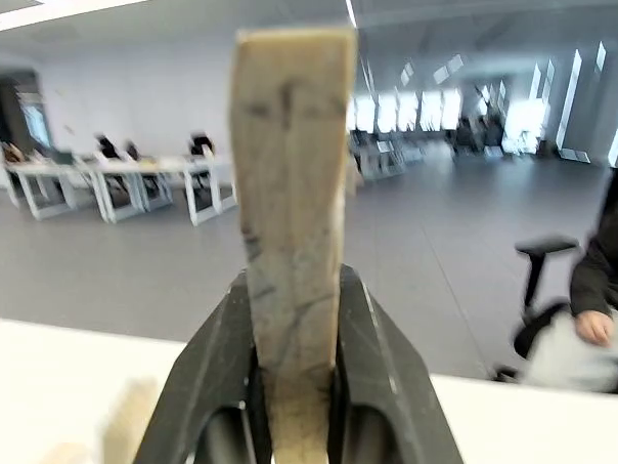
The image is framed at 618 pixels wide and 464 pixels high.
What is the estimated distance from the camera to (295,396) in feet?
0.202

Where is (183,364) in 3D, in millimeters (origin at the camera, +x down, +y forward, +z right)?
(26, 58, -24)

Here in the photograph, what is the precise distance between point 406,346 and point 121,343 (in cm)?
63.3

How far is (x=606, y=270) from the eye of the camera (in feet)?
3.166

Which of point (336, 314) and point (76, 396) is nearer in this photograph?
point (336, 314)

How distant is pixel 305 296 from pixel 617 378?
1.241 m

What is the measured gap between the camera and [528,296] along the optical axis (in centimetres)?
119.4

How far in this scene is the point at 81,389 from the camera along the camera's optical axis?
0.450 meters

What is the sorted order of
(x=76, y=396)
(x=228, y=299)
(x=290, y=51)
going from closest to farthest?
(x=290, y=51)
(x=228, y=299)
(x=76, y=396)

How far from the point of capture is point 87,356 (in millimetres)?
518

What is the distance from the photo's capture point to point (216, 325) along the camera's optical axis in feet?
0.214

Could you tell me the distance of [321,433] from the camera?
0.066m

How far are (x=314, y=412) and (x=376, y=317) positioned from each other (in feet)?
0.078

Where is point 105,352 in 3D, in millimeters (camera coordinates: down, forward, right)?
(212, 526, -356)

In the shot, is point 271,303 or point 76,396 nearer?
point 271,303

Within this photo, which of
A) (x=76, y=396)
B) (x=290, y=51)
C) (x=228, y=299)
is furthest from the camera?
(x=76, y=396)

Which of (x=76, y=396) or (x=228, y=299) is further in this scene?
(x=76, y=396)

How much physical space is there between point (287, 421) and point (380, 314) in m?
0.030

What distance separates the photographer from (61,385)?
18.03 inches

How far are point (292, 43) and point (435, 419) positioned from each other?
0.061 meters

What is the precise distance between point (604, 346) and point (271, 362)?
1.190 meters

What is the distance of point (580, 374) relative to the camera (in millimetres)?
858

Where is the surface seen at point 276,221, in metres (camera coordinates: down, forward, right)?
(-0.002, 0.051, -0.005)
